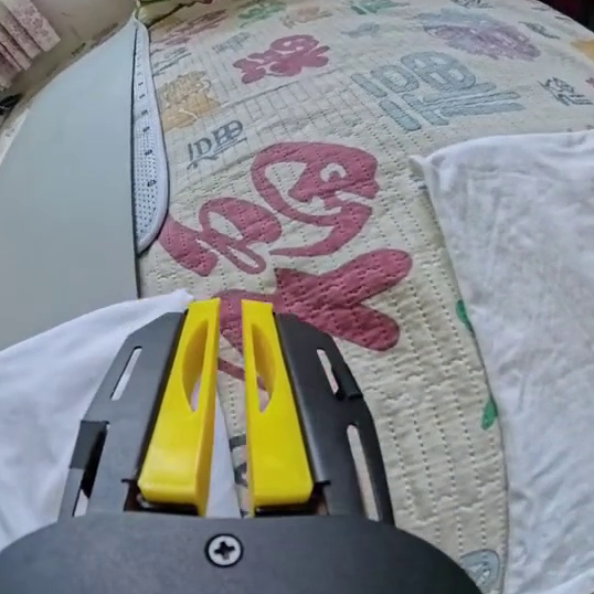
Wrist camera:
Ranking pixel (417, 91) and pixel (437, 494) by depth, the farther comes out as pixel (417, 91).
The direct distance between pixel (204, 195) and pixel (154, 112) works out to 294 mm.
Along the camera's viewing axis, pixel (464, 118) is 330 mm out.
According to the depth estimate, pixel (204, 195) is 360 mm from the camera.
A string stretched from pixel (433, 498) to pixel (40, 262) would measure 553 mm.
